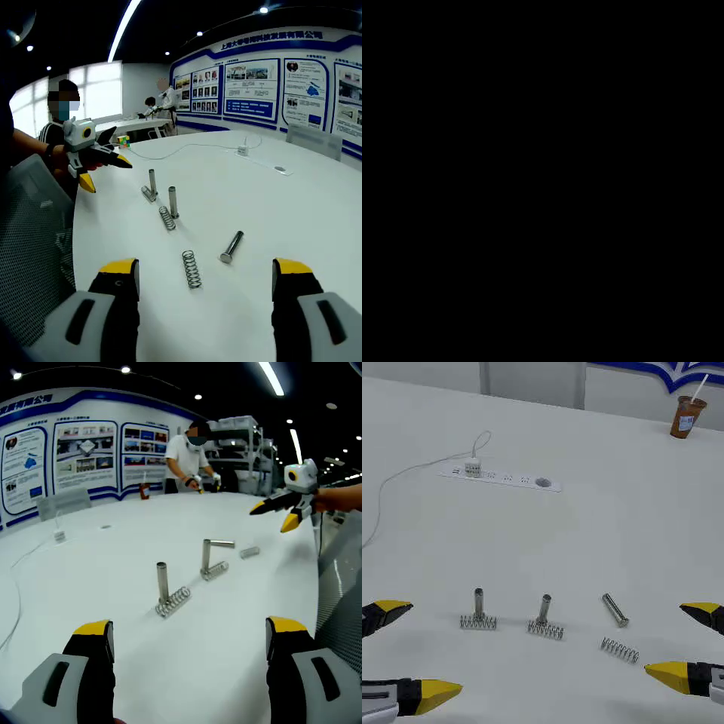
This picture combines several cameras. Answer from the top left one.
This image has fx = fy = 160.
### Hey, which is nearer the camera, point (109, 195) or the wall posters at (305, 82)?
point (109, 195)

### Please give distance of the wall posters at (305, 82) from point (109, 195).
approximately 233.0 centimeters

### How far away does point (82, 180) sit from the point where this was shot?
approximately 26.3 centimeters

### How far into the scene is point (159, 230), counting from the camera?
approximately 24.8 centimeters

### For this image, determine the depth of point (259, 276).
approximately 15.4 centimeters

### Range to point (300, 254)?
approximately 16.6 centimeters

